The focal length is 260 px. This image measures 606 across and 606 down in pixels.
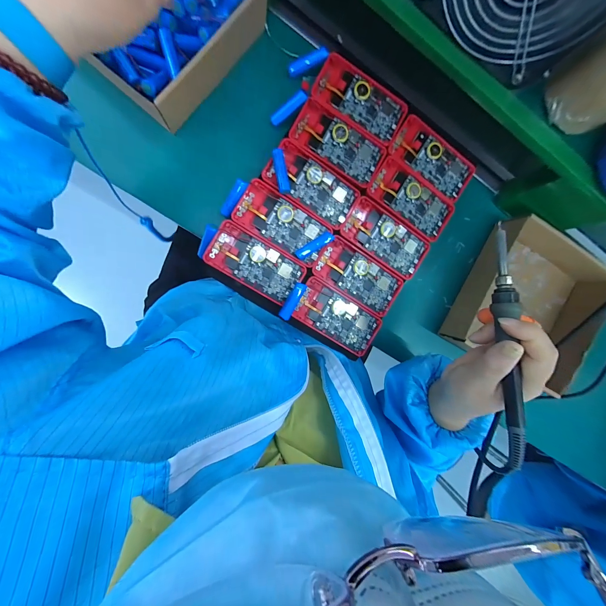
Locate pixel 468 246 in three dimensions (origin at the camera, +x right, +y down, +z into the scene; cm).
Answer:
(25.6, -8.8, 39.7)

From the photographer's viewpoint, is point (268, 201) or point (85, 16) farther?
point (268, 201)

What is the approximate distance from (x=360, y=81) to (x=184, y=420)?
1.421 ft

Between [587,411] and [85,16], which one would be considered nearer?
[85,16]

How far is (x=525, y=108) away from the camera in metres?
0.29

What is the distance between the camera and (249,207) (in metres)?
0.33

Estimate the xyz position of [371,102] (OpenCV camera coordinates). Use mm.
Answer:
(91, -268, 343)

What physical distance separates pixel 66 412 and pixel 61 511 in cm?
4.6

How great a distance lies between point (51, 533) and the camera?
0.11 meters

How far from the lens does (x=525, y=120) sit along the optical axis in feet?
0.97

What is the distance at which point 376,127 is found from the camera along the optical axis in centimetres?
34.8

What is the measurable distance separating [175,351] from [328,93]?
1.209ft

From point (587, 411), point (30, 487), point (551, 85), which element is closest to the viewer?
point (30, 487)

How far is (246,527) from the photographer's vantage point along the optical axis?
70mm

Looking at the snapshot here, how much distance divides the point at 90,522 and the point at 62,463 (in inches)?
1.21

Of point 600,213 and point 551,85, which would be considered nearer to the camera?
point 551,85

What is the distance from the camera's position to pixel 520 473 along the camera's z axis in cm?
66.7

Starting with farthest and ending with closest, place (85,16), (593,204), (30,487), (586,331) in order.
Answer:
(586,331), (593,204), (85,16), (30,487)

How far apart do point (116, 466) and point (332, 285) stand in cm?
28.3

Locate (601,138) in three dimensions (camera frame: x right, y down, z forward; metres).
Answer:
(0.341, -0.188, 0.294)

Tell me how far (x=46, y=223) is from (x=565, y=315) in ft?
2.29

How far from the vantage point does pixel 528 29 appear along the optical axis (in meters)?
0.22

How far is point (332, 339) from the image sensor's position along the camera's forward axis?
1.173 ft
